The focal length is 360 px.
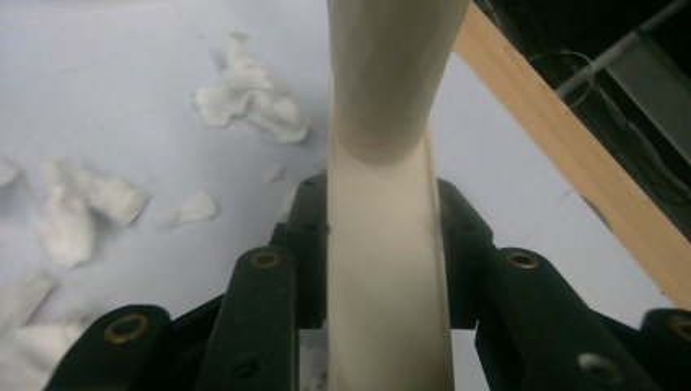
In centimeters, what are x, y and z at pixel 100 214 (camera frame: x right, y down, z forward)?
(-8.9, 0.7, 12.8)

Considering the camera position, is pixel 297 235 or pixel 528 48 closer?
pixel 297 235

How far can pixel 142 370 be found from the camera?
0.164 ft

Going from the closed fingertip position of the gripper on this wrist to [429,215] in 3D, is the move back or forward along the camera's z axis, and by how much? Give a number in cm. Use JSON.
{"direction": "back", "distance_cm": 2.5}

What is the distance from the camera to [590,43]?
4.213ft

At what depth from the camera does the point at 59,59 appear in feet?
0.481

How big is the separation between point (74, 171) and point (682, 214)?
1.899 metres

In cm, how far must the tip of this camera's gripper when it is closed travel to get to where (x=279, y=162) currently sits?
6.6

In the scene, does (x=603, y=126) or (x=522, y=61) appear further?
(x=603, y=126)

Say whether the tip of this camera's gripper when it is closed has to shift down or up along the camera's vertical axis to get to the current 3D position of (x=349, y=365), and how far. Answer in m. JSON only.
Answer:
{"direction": "down", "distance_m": 0.029}

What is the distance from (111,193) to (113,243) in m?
0.020

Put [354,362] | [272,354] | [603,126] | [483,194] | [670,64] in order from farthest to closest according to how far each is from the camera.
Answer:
[603,126] > [670,64] > [483,194] > [354,362] > [272,354]

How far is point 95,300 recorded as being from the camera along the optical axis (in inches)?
4.61

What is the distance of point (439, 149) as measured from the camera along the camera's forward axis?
0.199 meters

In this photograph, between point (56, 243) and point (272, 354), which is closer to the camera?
point (272, 354)

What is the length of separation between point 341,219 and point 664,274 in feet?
0.920

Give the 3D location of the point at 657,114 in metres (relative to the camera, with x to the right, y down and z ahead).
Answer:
(1.078, -0.277, 1.212)

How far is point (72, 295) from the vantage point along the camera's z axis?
0.115 metres

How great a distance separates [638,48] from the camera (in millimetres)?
1168

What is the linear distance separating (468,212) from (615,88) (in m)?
1.570

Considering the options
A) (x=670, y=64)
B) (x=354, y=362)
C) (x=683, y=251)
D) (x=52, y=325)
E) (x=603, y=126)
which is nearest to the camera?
(x=354, y=362)

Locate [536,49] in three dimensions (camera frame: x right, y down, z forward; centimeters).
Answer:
(80.5, -61.0, 147.3)

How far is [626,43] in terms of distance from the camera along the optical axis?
1.171 metres

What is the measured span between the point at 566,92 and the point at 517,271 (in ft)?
5.124

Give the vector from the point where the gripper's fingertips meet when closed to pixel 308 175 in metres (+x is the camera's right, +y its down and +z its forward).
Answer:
(-0.025, -0.016, 0.052)

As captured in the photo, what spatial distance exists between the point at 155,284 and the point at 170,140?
5.9cm

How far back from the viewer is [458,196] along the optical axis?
0.095 metres
